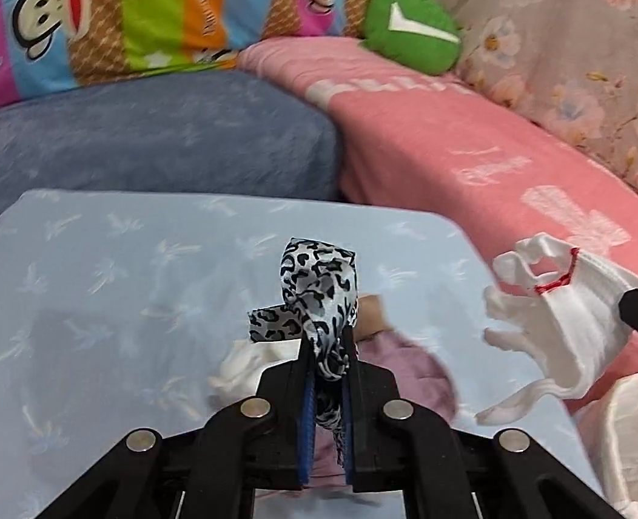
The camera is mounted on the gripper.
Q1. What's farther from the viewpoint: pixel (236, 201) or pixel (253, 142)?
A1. Pixel (253, 142).

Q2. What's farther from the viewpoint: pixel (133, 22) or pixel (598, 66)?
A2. Pixel (598, 66).

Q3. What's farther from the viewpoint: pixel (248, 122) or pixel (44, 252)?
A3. Pixel (248, 122).

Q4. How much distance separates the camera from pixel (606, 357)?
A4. Roughly 6 inches.

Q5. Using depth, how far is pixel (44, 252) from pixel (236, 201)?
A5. Roughly 10 inches.

